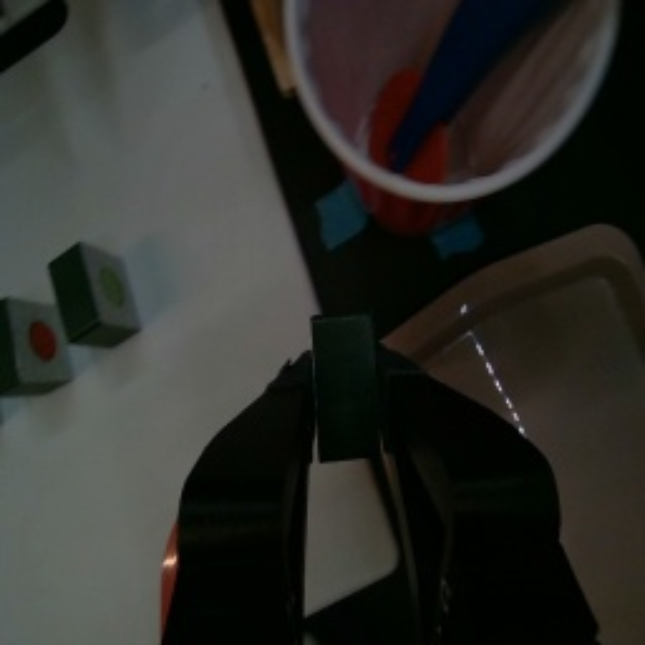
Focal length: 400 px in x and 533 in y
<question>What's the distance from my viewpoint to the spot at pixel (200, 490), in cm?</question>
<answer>7.2</answer>
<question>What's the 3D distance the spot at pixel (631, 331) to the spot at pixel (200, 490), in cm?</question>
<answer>21.5</answer>
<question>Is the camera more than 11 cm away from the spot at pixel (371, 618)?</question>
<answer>yes</answer>
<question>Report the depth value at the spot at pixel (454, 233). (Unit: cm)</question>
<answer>21.1</answer>
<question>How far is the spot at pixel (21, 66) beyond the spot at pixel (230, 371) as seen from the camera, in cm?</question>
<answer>3.6</answer>
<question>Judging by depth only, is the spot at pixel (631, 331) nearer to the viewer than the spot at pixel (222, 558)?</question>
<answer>no</answer>
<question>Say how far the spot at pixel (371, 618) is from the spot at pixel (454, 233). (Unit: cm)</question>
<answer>15.7</answer>
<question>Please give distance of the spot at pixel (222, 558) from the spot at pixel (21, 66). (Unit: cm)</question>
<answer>30.4</answer>
